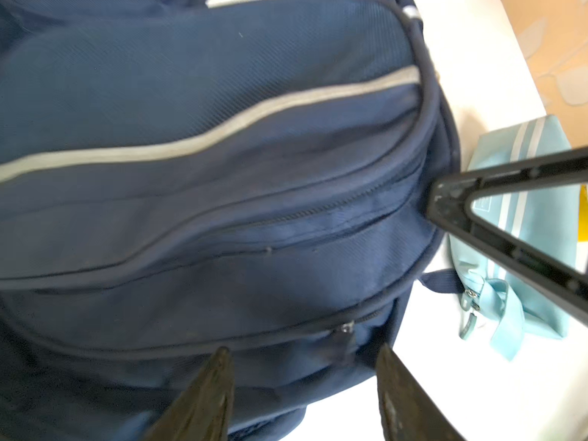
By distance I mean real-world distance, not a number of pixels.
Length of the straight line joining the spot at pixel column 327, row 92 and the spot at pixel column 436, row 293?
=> 25.1 centimeters.
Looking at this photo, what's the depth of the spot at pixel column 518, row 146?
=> 26.6 centimeters.
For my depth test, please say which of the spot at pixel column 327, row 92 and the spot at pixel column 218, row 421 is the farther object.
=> The spot at pixel column 327, row 92.
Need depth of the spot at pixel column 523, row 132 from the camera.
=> 26.9 centimeters.
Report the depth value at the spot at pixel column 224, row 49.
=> 13.4 centimeters.
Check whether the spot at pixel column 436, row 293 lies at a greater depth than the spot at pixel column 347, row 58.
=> Yes.
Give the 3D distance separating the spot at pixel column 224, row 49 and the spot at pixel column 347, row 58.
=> 6.5 centimeters.
